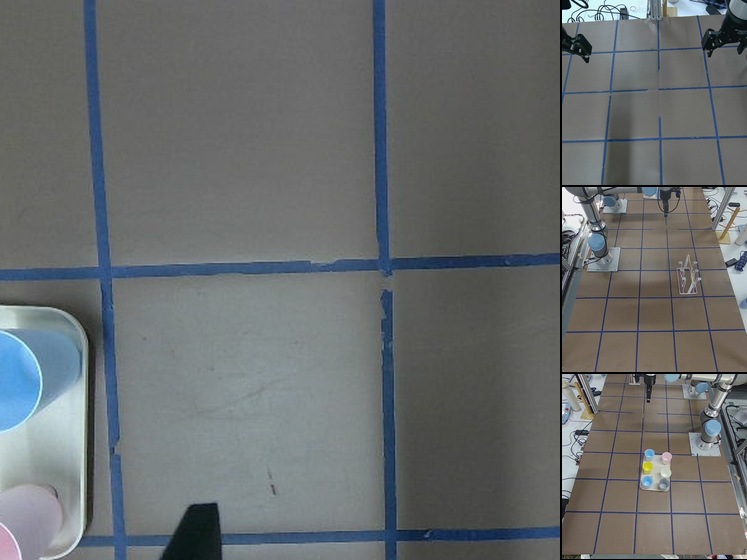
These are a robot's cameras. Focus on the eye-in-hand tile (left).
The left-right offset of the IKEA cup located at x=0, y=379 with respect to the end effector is 30.1 cm to the left.
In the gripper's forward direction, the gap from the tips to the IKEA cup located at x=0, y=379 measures 31.3 cm.
